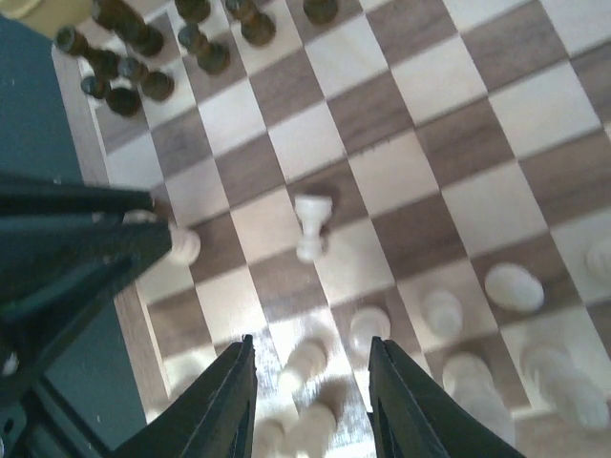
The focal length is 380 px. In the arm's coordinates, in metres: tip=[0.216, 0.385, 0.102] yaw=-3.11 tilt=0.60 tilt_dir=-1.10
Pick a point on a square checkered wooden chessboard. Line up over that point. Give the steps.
Square checkered wooden chessboard: at (449, 119)
Going straight down, the gripper lands at: (352, 323)
Gap right in the picture ≈ 0.041 m
Gap up in the picture ≈ 0.083 m
Picture right, in the arm's axes = (cos(yaw), sin(yaw)) = (cos(-3.11), sin(-3.11)) = (-1.000, -0.032)
Picture up, in the arm's axes = (-sin(yaw), cos(yaw)) = (0.032, -1.000)
Move = gap right × picture right + gap up × picture up = 0.041 × (-1.000, -0.032) + 0.083 × (0.032, -1.000) = (-0.038, -0.084) m
Goal = tip + move = (0.216, 0.385) + (-0.038, -0.084) = (0.178, 0.301) m
Length of the move = √((-0.038)² + (-0.084)²) = 0.092 m
Lined up before the move (within 0.02 m)? 0.092 ≥ 0.02, so no
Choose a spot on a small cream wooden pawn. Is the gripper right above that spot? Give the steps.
Small cream wooden pawn: at (565, 386)
Going straight down, the gripper lands at: (352, 323)
Gap right in the picture ≈ 0.068 m
Gap up in the picture ≈ -0.012 m
Picture right, in the arm's axes = (cos(yaw), sin(yaw)) = (cos(-3.11), sin(-3.11)) = (-1.000, -0.032)
Picture up, in the arm's axes = (-sin(yaw), cos(yaw)) = (0.032, -1.000)
Move = gap right × picture right + gap up × picture up = 0.068 × (-1.000, -0.032) + (-0.012) × (0.032, -1.000) = (-0.068, 0.010) m
Goal = tip + move = (0.216, 0.385) + (-0.068, 0.010) = (0.148, 0.395) m
Length of the move = √((-0.068)² + 0.010²) = 0.069 m
Lined up (within 0.02 m)? 0.069 ≥ 0.02, so no
